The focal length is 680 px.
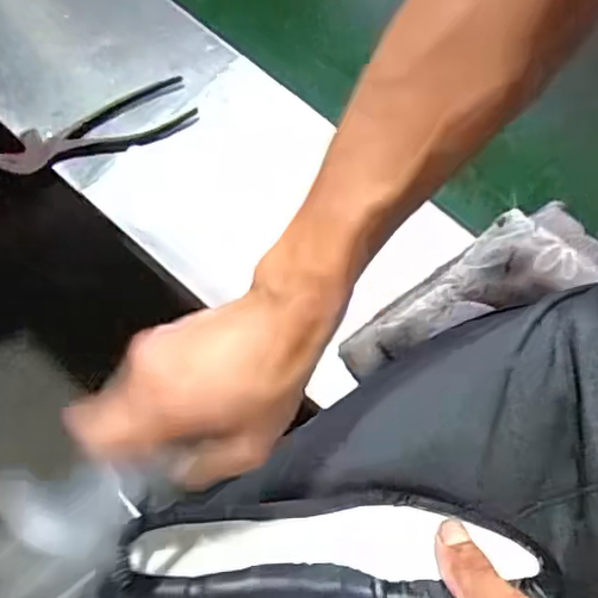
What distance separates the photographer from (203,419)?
339 millimetres

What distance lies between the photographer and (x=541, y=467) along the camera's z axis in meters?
0.395

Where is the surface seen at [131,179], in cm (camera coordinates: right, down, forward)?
(-16.5, -11.7, 68.9)

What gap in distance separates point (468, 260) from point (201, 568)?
0.351 meters

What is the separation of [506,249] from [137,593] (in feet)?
1.274

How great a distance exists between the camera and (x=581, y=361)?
397mm

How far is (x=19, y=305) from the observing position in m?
1.155

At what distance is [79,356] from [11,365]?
0.113m

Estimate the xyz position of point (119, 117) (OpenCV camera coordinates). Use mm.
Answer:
(-177, -179, 694)

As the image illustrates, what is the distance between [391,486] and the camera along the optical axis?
421 millimetres

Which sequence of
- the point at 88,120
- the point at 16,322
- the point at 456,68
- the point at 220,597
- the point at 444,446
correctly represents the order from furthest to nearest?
the point at 16,322, the point at 88,120, the point at 444,446, the point at 220,597, the point at 456,68

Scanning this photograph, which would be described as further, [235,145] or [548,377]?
[235,145]

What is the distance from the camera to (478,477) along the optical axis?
410 mm

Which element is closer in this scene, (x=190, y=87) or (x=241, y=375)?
(x=241, y=375)

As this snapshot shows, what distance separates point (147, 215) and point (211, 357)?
368 mm

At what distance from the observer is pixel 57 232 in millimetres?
1104

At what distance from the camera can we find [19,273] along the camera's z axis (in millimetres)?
1122

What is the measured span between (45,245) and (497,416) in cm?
88.7

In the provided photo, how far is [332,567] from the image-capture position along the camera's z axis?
1.204 ft

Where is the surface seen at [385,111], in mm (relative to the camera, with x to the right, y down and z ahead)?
(43, -91, 336)

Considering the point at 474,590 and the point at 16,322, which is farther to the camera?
the point at 16,322

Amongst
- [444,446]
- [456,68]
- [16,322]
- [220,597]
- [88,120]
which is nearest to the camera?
[456,68]

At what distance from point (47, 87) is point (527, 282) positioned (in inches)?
19.99
